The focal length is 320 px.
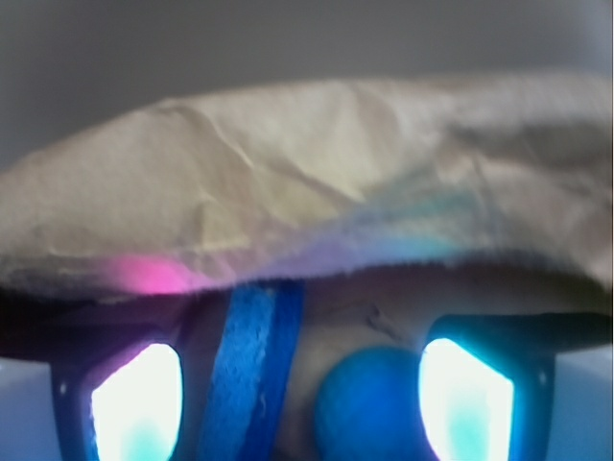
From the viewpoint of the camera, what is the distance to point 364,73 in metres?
0.169

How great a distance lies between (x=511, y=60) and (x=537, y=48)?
0.024 metres

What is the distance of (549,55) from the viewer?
0.166 metres

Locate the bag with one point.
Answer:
[307, 182]

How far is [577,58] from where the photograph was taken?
6.51 inches

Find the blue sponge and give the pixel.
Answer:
(251, 370)

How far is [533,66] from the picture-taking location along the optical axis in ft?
0.538

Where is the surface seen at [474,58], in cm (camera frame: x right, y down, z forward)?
(10.2, -9.9, 16.8)

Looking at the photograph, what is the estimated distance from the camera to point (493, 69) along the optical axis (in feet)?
0.539

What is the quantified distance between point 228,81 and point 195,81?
20mm

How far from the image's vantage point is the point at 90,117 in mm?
173

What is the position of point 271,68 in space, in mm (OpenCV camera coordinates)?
(-12, -93, 174)

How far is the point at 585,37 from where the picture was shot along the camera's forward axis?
171 millimetres

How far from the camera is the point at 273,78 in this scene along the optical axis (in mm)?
172

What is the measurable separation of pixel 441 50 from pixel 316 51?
0.233 ft

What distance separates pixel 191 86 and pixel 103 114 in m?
0.053
